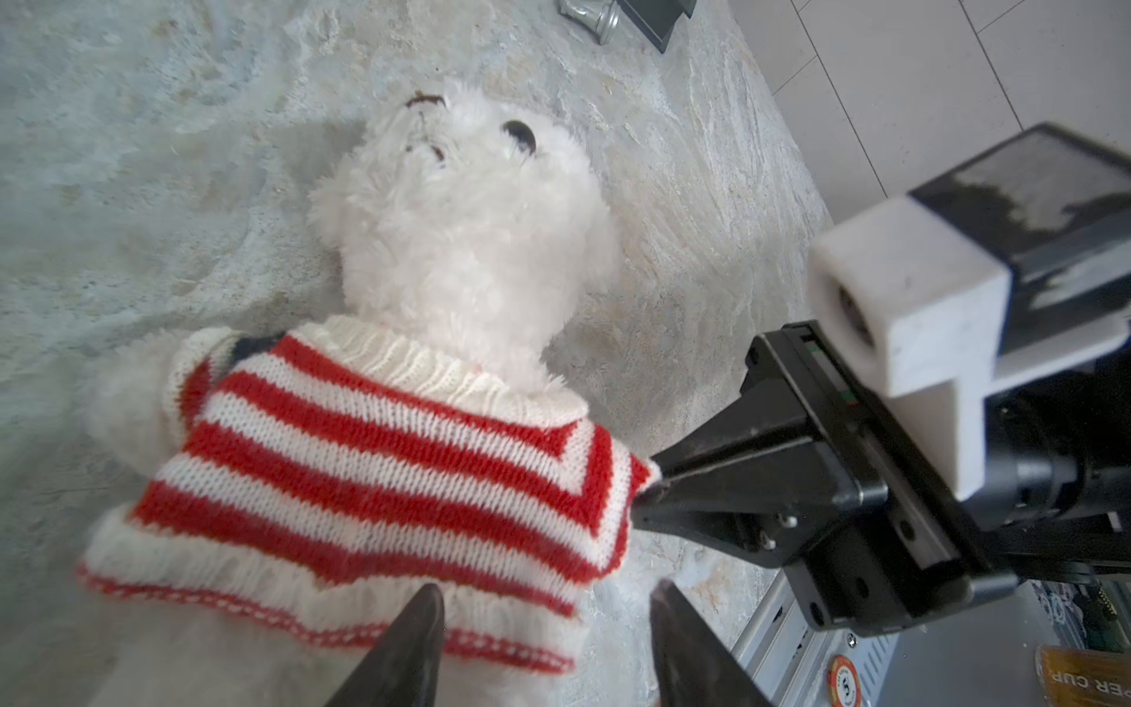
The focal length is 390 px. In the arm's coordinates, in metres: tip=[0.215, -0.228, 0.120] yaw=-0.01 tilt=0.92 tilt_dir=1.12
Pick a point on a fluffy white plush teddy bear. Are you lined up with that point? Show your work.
Fluffy white plush teddy bear: at (367, 455)
Spot straight below the gripper: (495, 590)
Gap right in the picture ≈ -0.038 m
Gap up in the picture ≈ 0.037 m
Picture right, in the arm's axes = (cos(yaw), sin(yaw)) = (cos(-0.01), sin(-0.01)) = (1.000, -0.010)
Picture up, in the arm's axes = (-sin(yaw), cos(yaw)) = (0.010, 1.000)
Move = gap right × picture right + gap up × picture up = -0.038 × (1.000, -0.010) + 0.037 × (0.010, 1.000) = (-0.038, 0.037) m
Target = tip + move = (0.215, -0.228) + (-0.038, 0.037) = (0.177, -0.191) m
Length of the move = √((-0.038)² + 0.037²) = 0.053 m
Lined up (within 0.02 m)? 0.053 ≥ 0.02, so no
